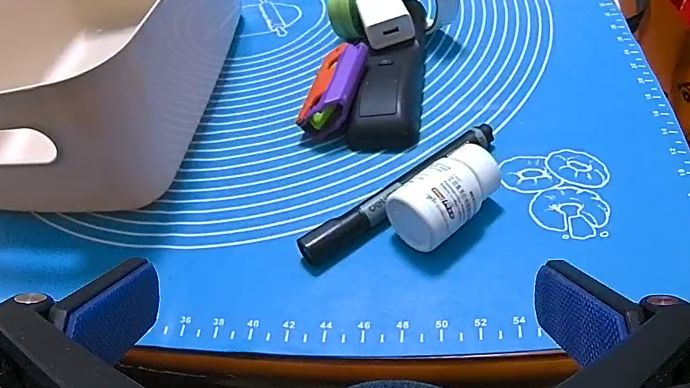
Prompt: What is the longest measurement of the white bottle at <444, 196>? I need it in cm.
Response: around 6.9 cm

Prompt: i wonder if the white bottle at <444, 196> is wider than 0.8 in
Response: yes

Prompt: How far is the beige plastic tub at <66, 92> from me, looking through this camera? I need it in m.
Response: around 0.298 m

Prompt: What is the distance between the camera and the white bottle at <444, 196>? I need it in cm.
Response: around 31.0 cm

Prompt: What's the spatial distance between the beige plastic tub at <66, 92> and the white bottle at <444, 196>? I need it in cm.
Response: around 21.3 cm

